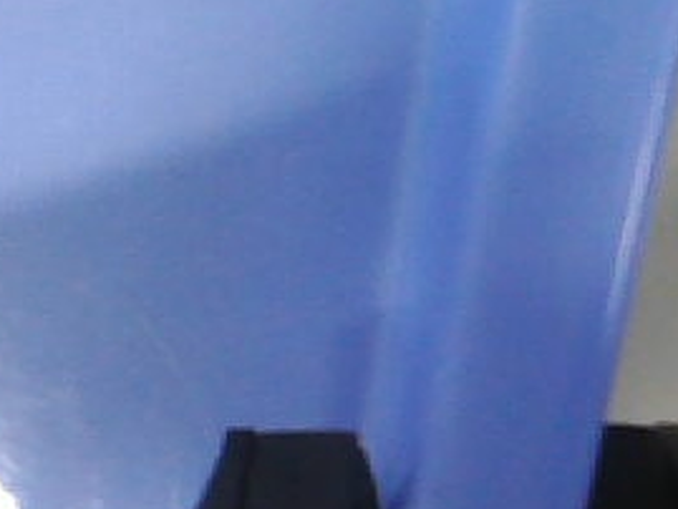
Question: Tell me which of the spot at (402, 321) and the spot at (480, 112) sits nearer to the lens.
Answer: spot at (480, 112)

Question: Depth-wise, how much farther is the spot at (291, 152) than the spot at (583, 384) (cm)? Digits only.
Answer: 6.2

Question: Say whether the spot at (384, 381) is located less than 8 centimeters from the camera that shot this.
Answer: No.

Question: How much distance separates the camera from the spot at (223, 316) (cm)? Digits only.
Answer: 16.0

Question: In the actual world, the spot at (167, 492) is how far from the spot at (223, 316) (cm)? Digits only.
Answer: 2.3

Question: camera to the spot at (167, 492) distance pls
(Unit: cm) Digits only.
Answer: 16.0

